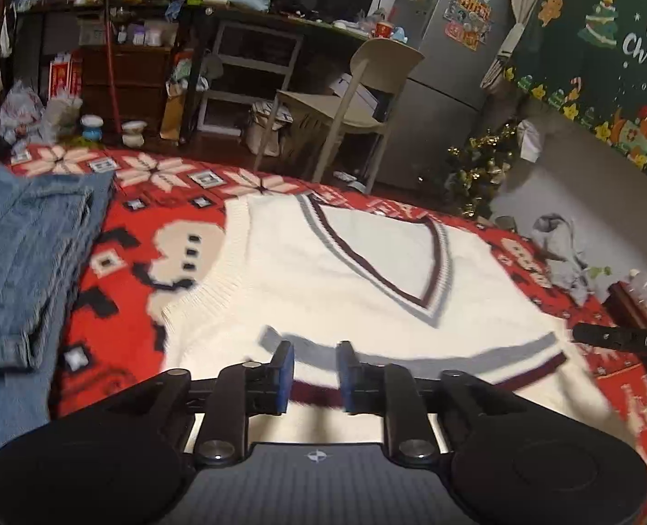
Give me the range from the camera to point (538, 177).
about 4.4 feet
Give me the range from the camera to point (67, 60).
about 3.8 feet
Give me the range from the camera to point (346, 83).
about 4.8 feet
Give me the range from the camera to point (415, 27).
about 4.5 feet
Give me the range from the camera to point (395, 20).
about 5.1 feet
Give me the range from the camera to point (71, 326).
about 0.6 feet
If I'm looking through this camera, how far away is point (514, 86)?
about 4.2 feet
